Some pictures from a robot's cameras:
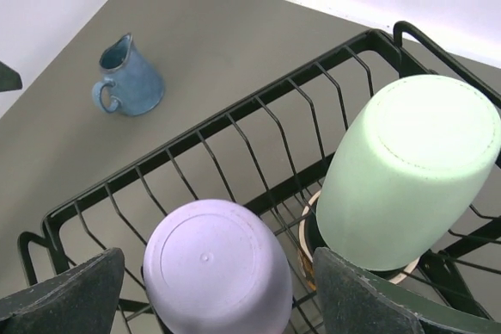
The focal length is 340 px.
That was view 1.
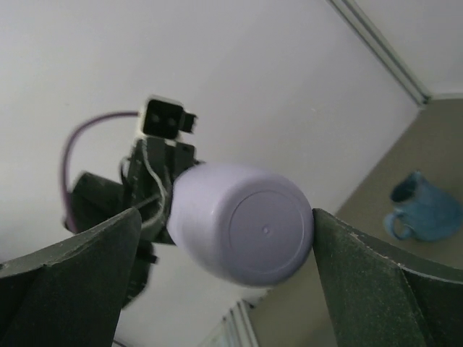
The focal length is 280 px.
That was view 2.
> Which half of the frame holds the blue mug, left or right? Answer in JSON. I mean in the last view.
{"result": "right"}
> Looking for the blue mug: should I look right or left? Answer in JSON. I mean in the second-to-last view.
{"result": "left"}
